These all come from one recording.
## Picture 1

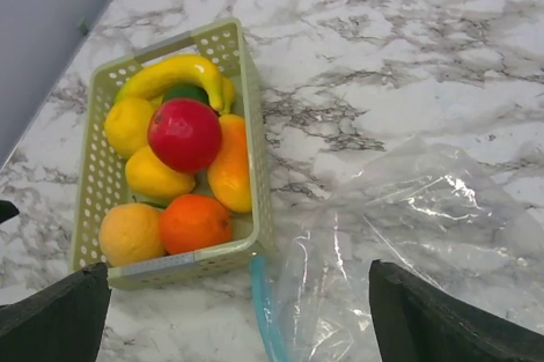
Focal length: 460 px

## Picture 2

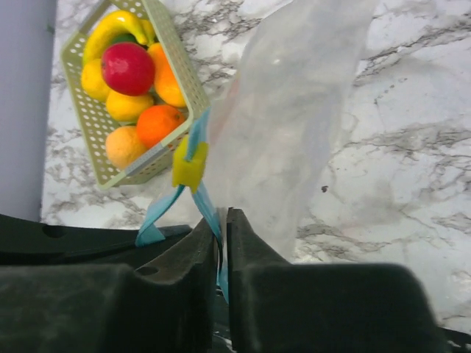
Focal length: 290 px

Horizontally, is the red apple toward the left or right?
left
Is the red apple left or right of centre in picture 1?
left
